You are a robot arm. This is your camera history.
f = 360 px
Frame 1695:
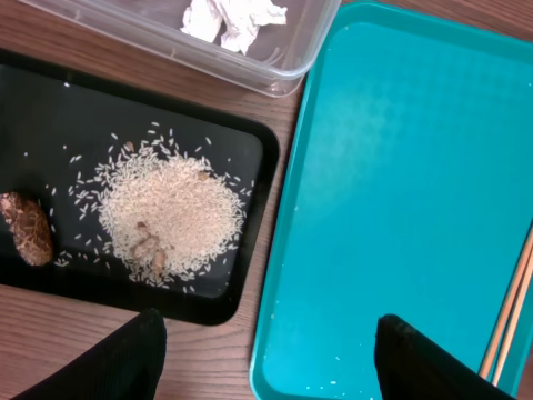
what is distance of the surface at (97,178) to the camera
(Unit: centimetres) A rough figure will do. 33
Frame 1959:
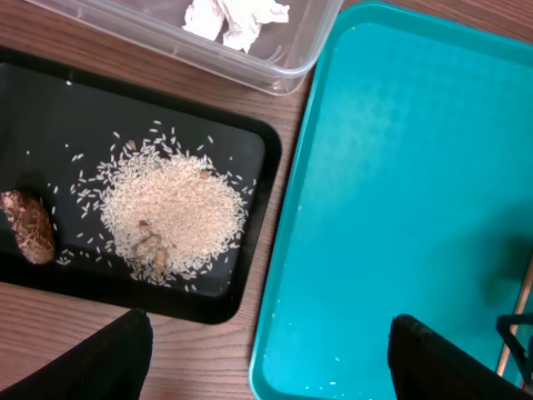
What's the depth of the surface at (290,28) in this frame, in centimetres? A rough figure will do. 32
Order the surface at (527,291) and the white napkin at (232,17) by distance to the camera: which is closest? white napkin at (232,17)
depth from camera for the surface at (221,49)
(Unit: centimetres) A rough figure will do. 25
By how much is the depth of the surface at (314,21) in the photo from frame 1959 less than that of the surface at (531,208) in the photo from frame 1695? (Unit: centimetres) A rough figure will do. 6
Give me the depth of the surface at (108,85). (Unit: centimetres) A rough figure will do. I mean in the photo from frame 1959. 32
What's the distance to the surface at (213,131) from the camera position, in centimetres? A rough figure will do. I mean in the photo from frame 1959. 33
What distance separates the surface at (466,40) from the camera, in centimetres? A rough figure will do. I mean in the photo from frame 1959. 34
